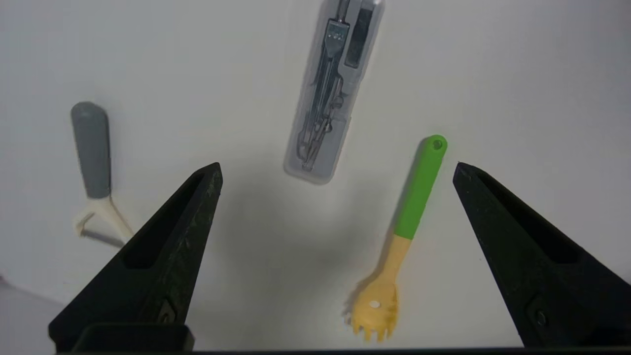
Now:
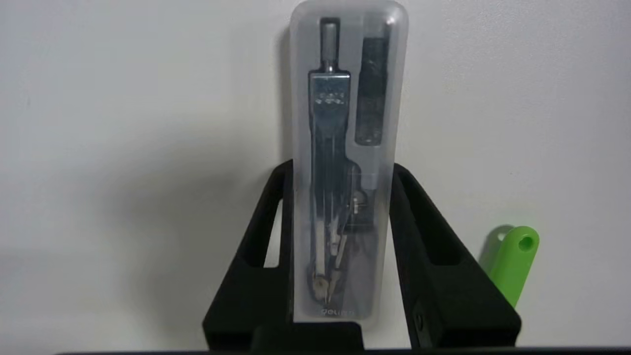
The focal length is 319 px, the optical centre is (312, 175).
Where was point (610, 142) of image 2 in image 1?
[507, 92]
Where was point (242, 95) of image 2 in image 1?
[290, 37]
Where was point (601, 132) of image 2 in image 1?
[501, 84]
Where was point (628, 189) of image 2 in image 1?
[522, 127]
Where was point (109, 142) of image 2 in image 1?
[220, 56]
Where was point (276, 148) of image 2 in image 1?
[304, 70]
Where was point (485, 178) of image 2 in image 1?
[425, 106]
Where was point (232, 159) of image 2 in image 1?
[280, 73]
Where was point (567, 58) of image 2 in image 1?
[477, 33]
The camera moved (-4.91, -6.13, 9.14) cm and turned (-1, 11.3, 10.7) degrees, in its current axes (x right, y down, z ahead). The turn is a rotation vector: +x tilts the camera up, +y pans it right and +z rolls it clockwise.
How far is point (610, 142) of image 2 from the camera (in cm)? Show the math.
In image 1: (507, 92)
Lens distortion: small
Without the rotation = (507, 92) rotated by (1, -11.3, -10.7) degrees = (413, 67)
Shift in x = 413 − 610 = -197 px
Pixels from centre = 413 − 312 = 101 px
Depth = (focal length × move right − pixels from centre × move ahead) / shift = (319 × (-4.91) − 101 × 9.14) / (-197) = (-1566.29 − 923.14) / (-197) = -2489.43 / (-197) = 12.6 cm
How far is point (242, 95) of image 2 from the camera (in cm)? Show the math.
In image 1: (290, 37)
Lens distortion: small
Without the rotation = (290, 37) rotated by (1, -11.3, -10.7) degrees = (197, 37)
Shift in y = 37 − 95 = -58 px
Pixels from centre = 37 − 175 = -138 px
Depth = (focal length × move down − pixels from centre × move ahead) / shift = (319 × (-6.13) − (-138) × 9.14) / (-58) = (-1955.47 − (-1261.32)) / (-58) = -694.15 / (-58) = 12.0 cm
